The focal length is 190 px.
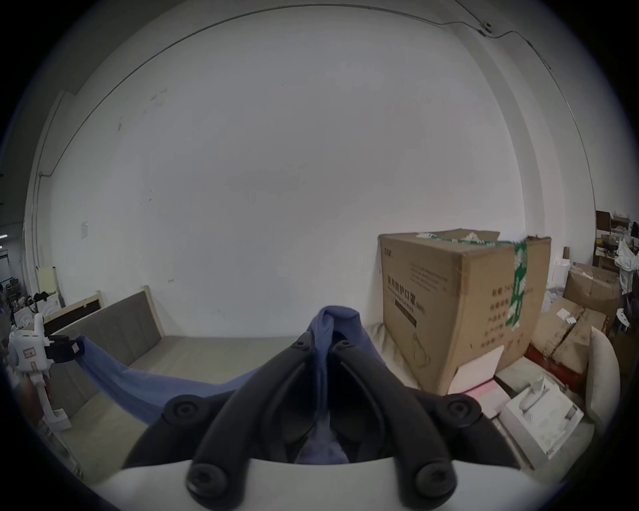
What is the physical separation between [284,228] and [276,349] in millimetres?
617

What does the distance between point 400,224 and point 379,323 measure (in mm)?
561

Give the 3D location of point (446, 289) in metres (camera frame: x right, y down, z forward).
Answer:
(0.321, 0.086, 0.405)

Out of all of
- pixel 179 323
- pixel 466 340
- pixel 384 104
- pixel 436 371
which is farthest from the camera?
pixel 179 323

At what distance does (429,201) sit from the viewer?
2.931 ft

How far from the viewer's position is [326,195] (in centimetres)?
90.3

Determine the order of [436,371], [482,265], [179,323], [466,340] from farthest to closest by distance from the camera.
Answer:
[179,323] > [436,371] > [466,340] > [482,265]

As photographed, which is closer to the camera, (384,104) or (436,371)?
(436,371)

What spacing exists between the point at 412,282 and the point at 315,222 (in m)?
0.534

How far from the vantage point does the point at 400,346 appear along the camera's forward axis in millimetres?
731

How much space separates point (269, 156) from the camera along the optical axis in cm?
86.3

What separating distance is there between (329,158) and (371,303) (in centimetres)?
80.4

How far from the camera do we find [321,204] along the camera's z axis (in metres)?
0.911

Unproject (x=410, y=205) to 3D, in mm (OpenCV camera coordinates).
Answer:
(483, -264, 902)

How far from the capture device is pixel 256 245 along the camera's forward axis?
93.3 centimetres

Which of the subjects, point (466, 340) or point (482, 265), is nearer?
point (482, 265)

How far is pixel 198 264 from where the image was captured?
94.1cm

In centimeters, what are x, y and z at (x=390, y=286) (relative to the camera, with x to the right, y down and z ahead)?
(33.8, 14.8, 84.9)

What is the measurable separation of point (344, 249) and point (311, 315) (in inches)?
15.78

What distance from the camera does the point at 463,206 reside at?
2.920 feet

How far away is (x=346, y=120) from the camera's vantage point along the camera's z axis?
83.3 cm

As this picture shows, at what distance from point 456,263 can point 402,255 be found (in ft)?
1.052

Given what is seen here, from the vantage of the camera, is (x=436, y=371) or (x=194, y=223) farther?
(x=194, y=223)
